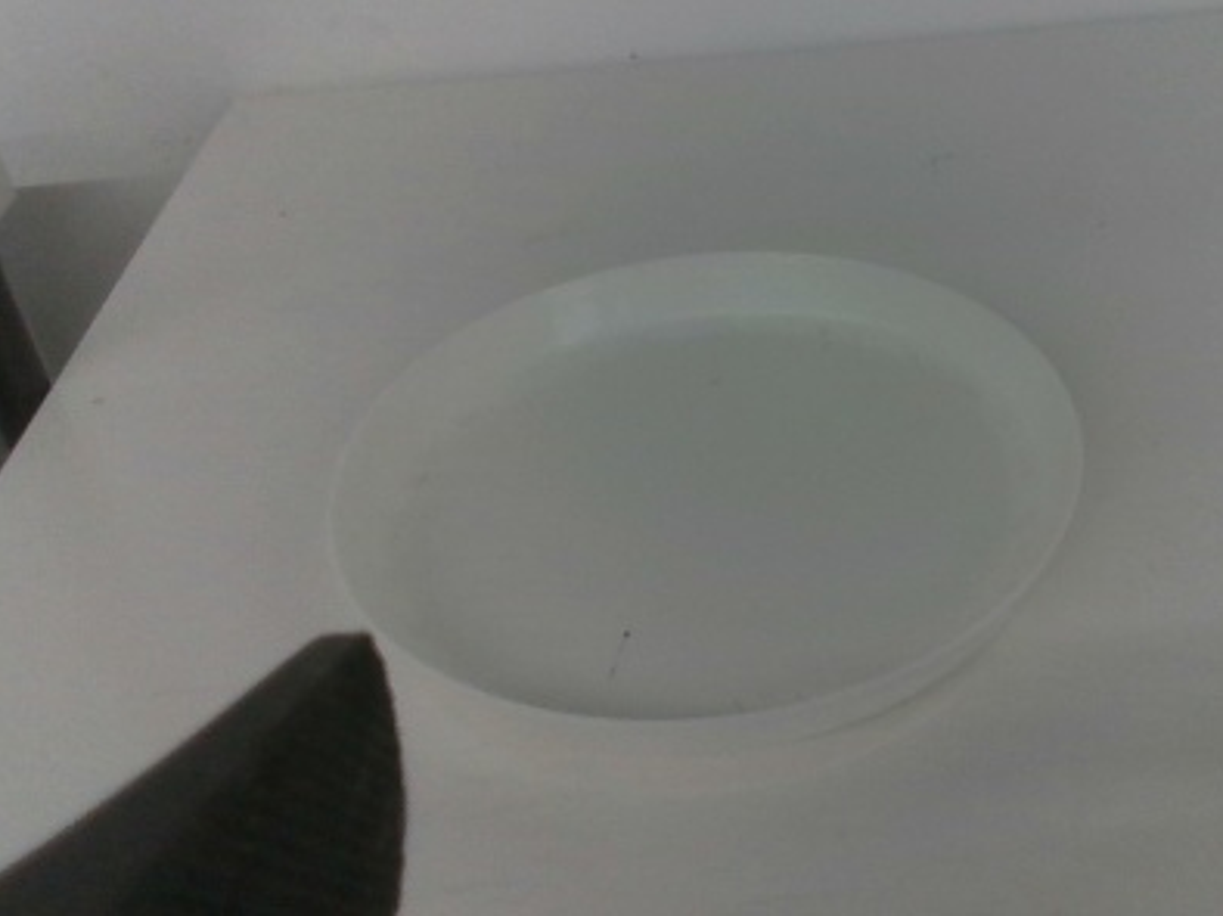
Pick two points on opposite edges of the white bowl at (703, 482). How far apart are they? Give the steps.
True size ≈ 18.6 cm
Edge pixels: (348, 448), (1070, 526)
Apparent size = √((1070 − 348)² + (526 − 448)²) = 726 px
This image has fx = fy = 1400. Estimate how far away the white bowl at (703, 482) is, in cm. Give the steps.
Depth = focal length × true size / apparent size = 1400 × 18.6 / 726 = 35.9 cm
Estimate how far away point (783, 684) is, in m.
0.307
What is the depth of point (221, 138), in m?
0.590
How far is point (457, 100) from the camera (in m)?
0.608
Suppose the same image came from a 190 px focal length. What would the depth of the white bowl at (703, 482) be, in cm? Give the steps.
Depth = focal length × true size / apparent size = 190 × 18.6 / 726 = 4.9 cm
